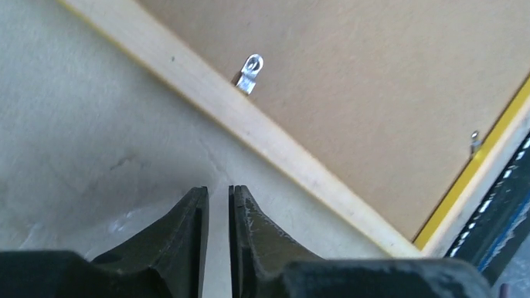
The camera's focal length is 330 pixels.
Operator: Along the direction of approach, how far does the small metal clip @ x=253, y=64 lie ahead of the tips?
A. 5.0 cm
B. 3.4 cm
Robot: B. 3.4 cm
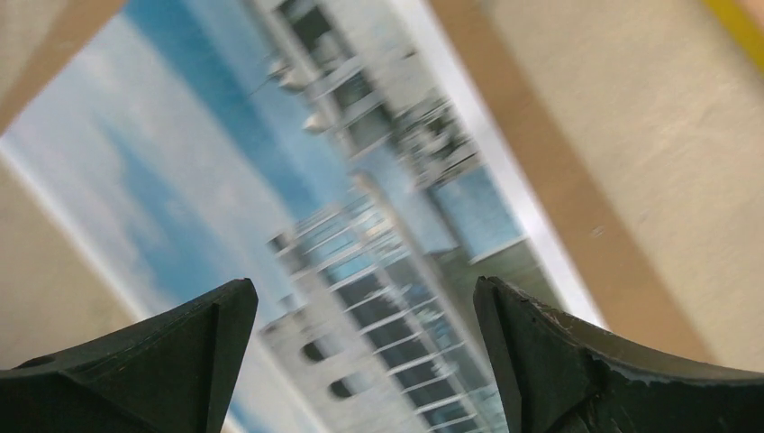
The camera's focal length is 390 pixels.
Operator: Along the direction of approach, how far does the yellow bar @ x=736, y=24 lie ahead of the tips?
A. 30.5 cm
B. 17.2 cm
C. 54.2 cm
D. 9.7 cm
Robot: D. 9.7 cm
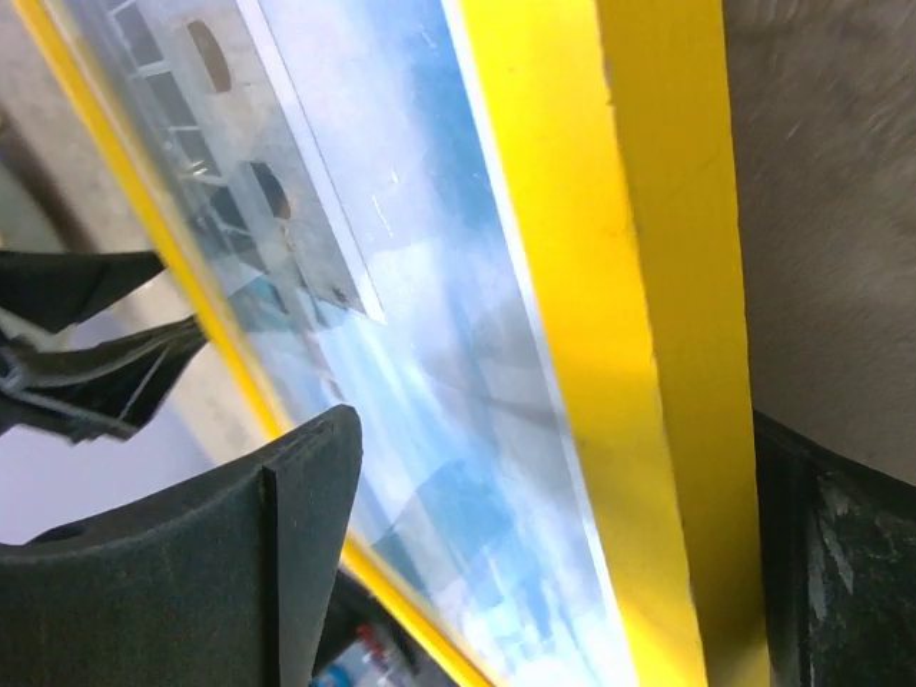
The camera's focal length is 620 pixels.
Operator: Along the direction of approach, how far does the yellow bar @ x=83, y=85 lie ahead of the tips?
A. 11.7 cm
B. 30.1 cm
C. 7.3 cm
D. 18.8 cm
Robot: D. 18.8 cm
